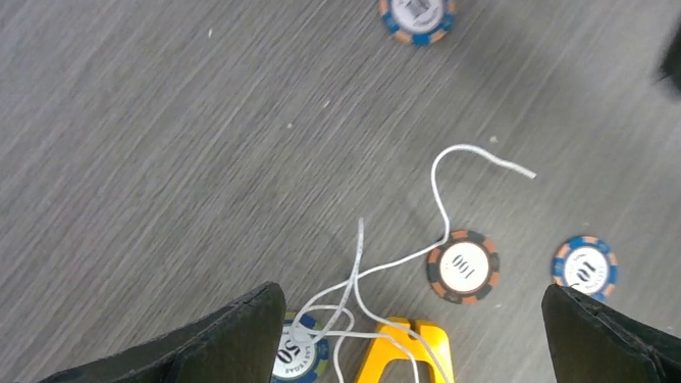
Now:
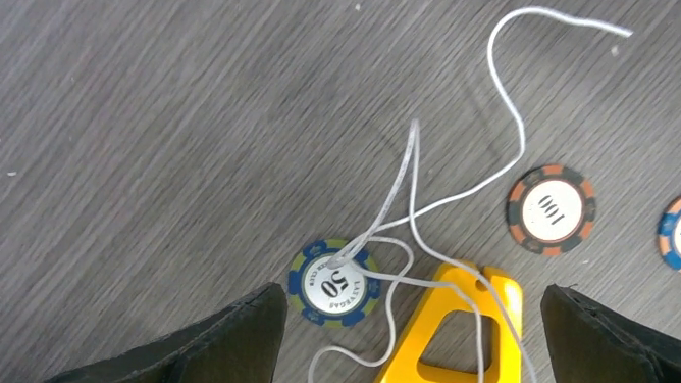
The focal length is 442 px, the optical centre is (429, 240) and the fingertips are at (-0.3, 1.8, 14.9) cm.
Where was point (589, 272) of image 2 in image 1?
[503, 313]
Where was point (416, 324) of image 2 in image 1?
[362, 375]
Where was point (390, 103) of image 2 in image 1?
[322, 196]
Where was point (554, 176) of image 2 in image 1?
[461, 239]
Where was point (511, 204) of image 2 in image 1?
[430, 266]
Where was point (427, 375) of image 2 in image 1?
out of view
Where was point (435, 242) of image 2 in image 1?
[372, 304]
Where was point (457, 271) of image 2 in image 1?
[391, 326]
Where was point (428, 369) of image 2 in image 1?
out of view
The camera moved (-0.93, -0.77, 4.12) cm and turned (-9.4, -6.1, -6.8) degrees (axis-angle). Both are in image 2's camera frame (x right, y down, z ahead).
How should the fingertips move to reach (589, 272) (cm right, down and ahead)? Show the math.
In image 1: (503, 313)
Lens distortion: small
Corrected for the turn = (503, 313) rotated by (9.4, 6.1, 6.8) degrees = (546, 252)
Parallax in x = 546 - 589 = -43 px
Pixels from centre = 546 - 429 = 117 px
Depth = (focal length · move right - pixels from centre · move ahead) / parallax = (442 · (-0.93) - 117 · 4.12) / (-43) = (-411.06 - 482.04) / (-43) = -893.1 / (-43) = 20.8 cm
Right of the camera = (x - centre x) · depth / focal length = (589 - 429) · 20.8 / 442 = 7.5 cm
Down from the camera = (y - centre y) · depth / focal length = (272 - 240) · 20.8 / 442 = 1.5 cm
Offset = (right, down, depth) - fingertips = (7.5, 1.5, 20.8) - (-0.3, 1.8, 14.9) = (7.8, -0.3, 5.9) cm
Between the fingers? no
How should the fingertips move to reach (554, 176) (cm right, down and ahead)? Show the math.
In image 1: (461, 239)
Lens distortion: small
Corrected for the turn = (461, 239) rotated by (9.4, 6.1, 6.8) degrees = (514, 172)
Parallax in x = 514 - 554 = -40 px
Pixels from centre = 514 - 429 = 85 px
Depth = (focal length · move right - pixels from centre · move ahead) / parallax = (442 · (-0.93) - 85 · 4.12) / (-40) = (-411.06 - 350.2) / (-40) = -761.26 / (-40) = 19.0 cm
Right of the camera = (x - centre x) · depth / focal length = (554 - 429) · 19.0 / 442 = 5.4 cm
Down from the camera = (y - centre y) · depth / focal length = (176 - 240) · 19.0 / 442 = -2.8 cm
Offset = (right, down, depth) - fingertips = (5.4, -2.8, 19.0) - (-0.3, 1.8, 14.9) = (5.7, -4.6, 4.1) cm
Between the fingers? no
